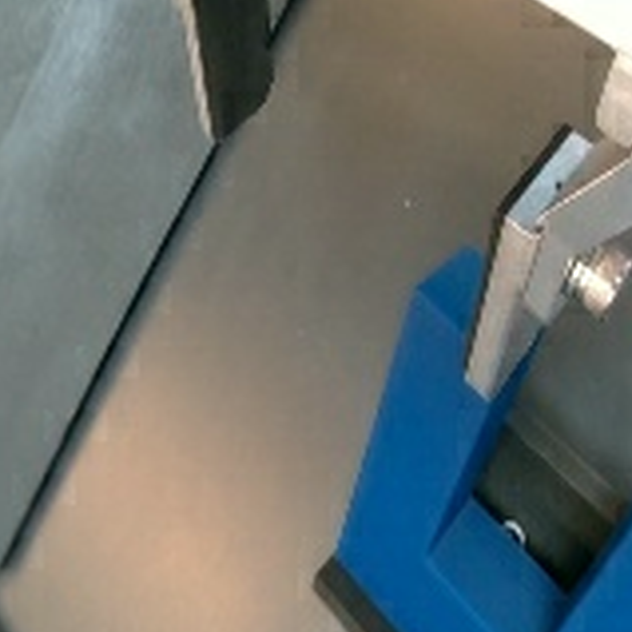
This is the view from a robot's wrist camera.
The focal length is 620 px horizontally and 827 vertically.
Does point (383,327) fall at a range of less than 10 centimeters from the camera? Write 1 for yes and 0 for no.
0
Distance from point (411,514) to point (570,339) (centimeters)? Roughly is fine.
9
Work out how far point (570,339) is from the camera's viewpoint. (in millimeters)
242
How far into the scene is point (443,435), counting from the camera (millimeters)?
179
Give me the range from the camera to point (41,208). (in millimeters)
298
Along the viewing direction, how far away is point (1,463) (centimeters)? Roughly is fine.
32
